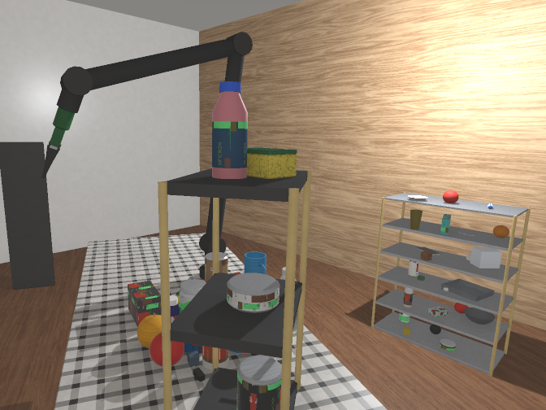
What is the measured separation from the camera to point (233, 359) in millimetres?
829

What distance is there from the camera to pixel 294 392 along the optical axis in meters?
0.714

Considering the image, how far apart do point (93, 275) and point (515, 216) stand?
6.441 ft

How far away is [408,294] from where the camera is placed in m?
2.493

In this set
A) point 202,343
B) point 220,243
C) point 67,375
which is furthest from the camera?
point 220,243

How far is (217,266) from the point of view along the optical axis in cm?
72.8

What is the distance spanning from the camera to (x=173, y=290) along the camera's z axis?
1.165 meters

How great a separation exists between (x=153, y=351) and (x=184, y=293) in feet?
0.636

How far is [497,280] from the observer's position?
6.832ft

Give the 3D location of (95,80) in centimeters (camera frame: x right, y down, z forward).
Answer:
(-44.7, -31.4, 91.6)

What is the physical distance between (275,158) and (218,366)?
49.3 centimetres

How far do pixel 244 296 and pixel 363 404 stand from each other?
13.68 inches

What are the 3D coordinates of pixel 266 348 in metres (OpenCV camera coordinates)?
(-0.010, 0.188, 0.495)

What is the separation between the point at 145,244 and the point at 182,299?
759 mm

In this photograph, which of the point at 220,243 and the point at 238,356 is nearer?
the point at 238,356

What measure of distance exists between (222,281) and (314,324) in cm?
204.2

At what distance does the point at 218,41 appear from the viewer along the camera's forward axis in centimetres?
114.1

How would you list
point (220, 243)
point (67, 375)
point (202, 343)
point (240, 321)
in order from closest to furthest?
point (202, 343)
point (240, 321)
point (67, 375)
point (220, 243)

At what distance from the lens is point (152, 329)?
0.821 meters

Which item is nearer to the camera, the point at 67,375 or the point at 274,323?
the point at 274,323

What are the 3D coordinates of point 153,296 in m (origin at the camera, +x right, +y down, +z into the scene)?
(-0.305, 0.235, 0.945)

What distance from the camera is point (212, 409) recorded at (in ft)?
2.147
